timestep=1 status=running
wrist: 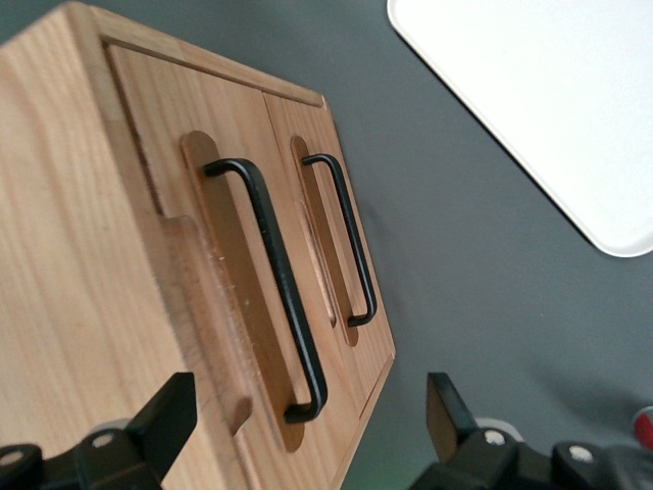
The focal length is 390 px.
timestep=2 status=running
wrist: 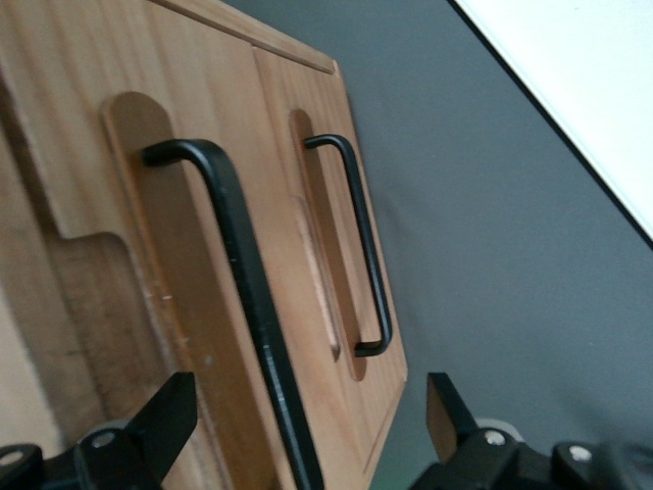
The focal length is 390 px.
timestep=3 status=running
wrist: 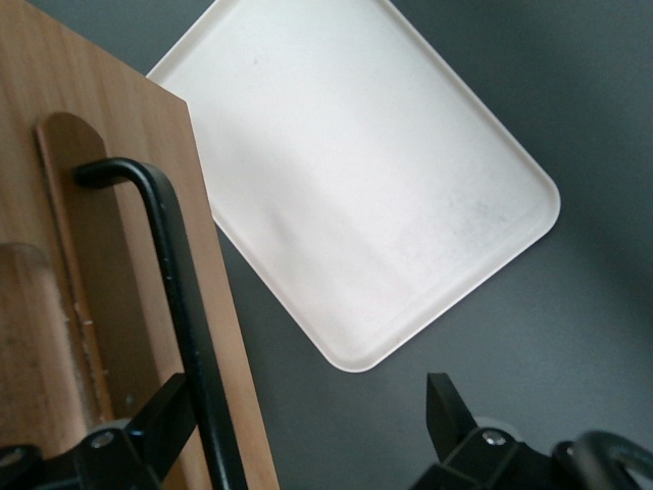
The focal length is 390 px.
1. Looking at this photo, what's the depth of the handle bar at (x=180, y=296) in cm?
13.7 cm
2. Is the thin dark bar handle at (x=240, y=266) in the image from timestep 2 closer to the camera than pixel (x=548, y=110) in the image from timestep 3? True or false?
true
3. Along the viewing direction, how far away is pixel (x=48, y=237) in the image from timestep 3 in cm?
13.2 cm
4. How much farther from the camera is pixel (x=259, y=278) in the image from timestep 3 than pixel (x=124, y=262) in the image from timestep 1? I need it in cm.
22.9 cm
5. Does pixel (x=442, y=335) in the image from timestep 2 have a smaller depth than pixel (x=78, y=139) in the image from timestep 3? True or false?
false
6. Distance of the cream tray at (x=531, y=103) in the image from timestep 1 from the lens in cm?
40.6 cm
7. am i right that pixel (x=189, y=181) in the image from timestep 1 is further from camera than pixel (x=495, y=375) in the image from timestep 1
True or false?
false
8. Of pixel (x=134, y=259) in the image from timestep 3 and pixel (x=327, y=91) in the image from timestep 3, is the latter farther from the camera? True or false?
true
